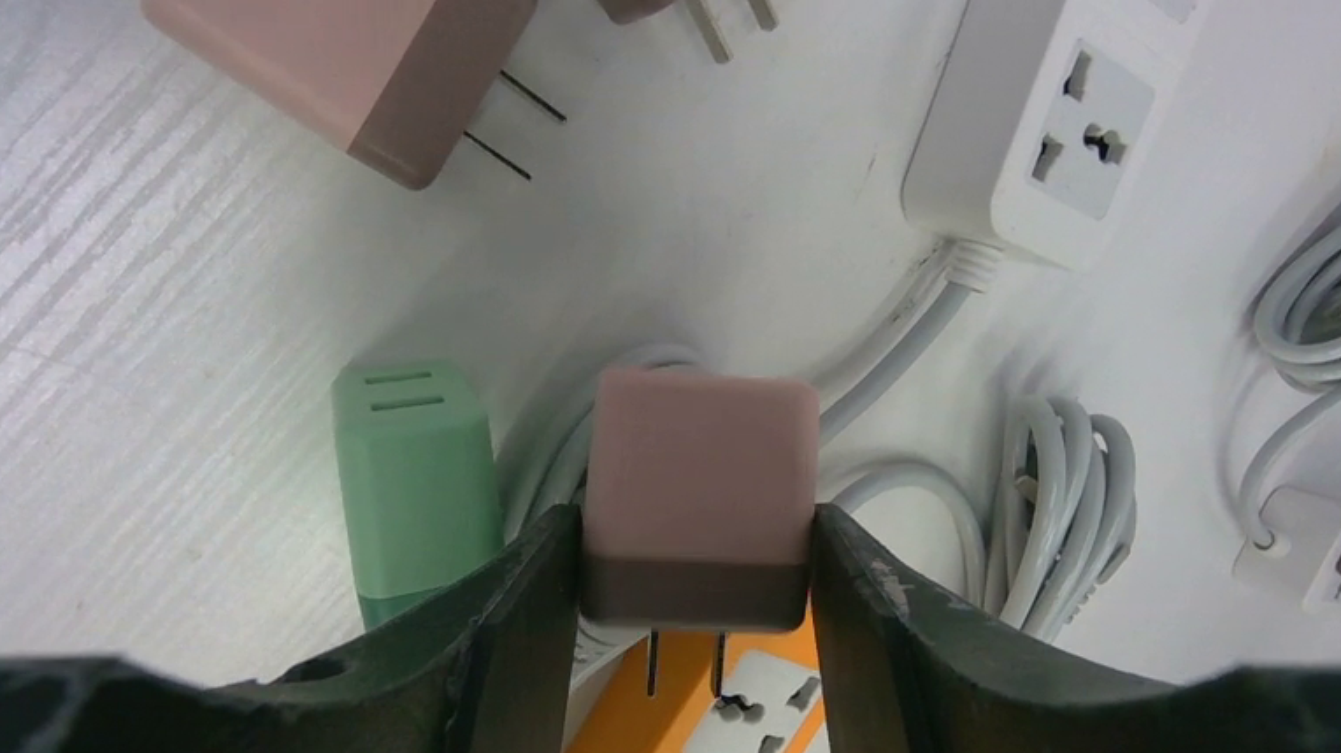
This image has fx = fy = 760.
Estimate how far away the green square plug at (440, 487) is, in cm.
12.6
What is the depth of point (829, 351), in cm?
20.7
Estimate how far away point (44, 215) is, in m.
0.125
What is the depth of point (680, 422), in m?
0.127
